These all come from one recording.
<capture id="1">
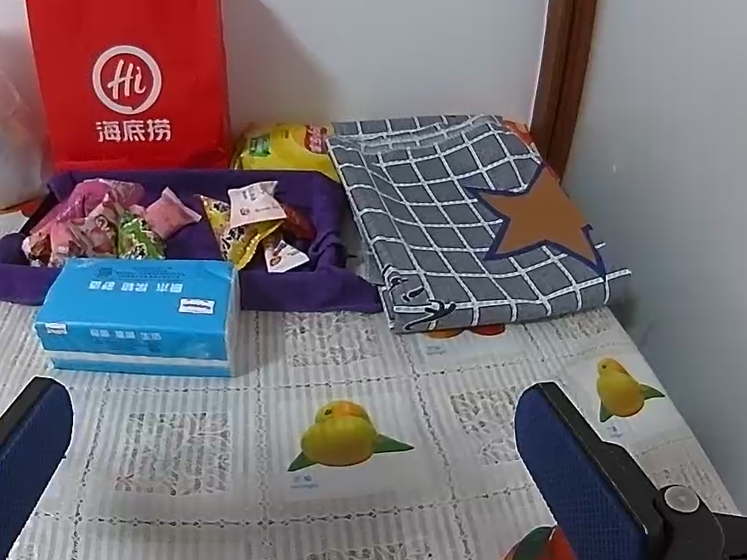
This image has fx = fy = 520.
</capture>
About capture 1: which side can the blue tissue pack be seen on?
left

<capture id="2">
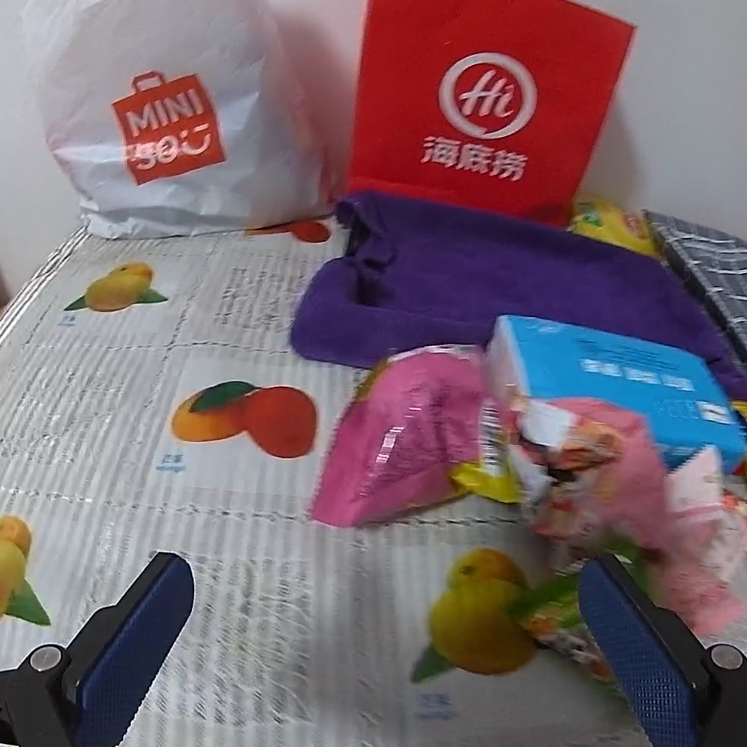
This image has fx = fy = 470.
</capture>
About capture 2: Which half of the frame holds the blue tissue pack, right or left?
right

